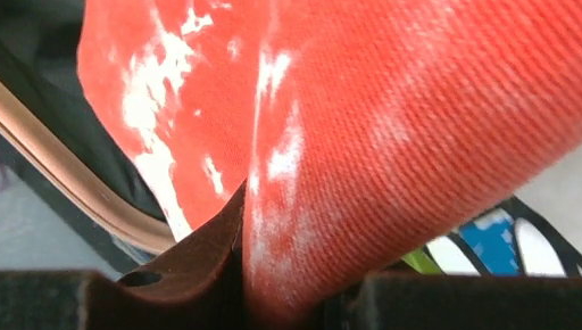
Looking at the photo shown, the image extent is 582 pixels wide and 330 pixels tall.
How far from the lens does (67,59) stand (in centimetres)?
33.5

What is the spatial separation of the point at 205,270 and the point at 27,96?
29.7cm

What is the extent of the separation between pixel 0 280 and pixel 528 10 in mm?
60

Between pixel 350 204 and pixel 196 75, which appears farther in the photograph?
pixel 196 75

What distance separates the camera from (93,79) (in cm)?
21.6

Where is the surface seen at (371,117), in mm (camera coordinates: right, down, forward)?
(11, -7, 69)

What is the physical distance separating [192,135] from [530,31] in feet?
0.494

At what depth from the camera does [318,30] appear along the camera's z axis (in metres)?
0.073

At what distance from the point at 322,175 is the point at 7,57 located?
0.335 metres

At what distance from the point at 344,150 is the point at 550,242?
0.719ft

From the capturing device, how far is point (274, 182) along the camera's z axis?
3.13 inches

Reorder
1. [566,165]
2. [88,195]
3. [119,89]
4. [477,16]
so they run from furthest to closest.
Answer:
[88,195]
[566,165]
[119,89]
[477,16]

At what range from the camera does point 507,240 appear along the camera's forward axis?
0.259m

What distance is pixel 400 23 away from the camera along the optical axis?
66 millimetres

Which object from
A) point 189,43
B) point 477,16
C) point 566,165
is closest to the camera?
point 477,16

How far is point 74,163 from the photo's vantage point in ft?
1.015

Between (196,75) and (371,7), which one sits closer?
(371,7)

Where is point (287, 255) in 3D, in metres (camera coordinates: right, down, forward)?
(-0.001, 0.014, 0.078)

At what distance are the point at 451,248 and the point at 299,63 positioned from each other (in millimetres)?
231

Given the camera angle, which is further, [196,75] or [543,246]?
[543,246]

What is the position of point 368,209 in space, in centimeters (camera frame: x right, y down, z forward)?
(1.1, 0.6, 7.1)

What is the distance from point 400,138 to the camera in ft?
0.219

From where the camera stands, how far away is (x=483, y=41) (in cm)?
6.1
